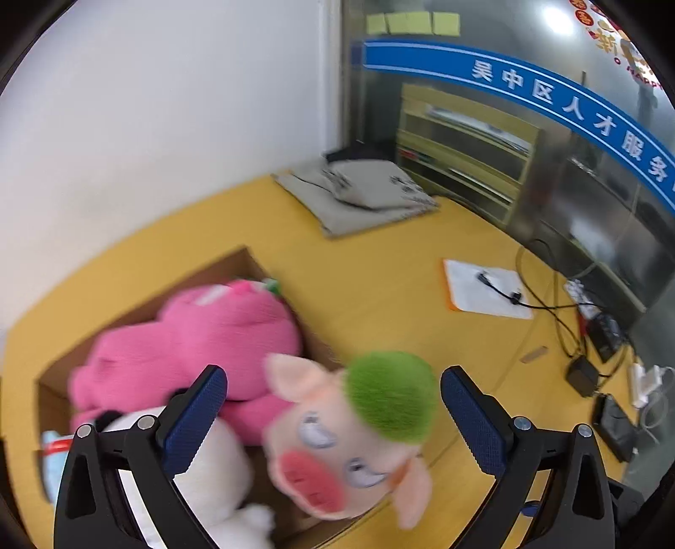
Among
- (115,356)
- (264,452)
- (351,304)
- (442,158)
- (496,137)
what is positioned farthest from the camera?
(442,158)

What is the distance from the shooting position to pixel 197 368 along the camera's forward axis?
0.221 meters

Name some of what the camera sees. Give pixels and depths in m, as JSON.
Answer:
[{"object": "pink plush", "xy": [190, 346], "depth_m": 0.222}, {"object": "pig plush", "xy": [359, 431], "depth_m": 0.106}]

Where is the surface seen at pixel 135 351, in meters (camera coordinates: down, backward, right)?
(0.064, -0.206, -0.206)

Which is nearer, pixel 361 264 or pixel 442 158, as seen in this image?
pixel 361 264

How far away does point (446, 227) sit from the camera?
550 mm

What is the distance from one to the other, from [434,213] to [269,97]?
56.6 centimetres

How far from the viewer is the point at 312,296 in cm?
40.6

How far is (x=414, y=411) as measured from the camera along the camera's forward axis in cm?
10.8

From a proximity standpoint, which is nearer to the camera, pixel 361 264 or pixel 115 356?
pixel 115 356

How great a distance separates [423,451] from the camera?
0.246 metres

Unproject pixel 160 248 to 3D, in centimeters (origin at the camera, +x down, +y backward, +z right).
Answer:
(-9.7, -50.1, -40.2)

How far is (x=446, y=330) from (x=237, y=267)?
33.1 cm

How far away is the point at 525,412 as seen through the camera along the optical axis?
26.0 centimetres

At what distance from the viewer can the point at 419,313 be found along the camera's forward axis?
0.383m

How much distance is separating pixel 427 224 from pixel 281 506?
0.589 m

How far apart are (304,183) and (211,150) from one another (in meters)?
0.289

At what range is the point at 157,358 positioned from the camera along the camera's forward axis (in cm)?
21.2
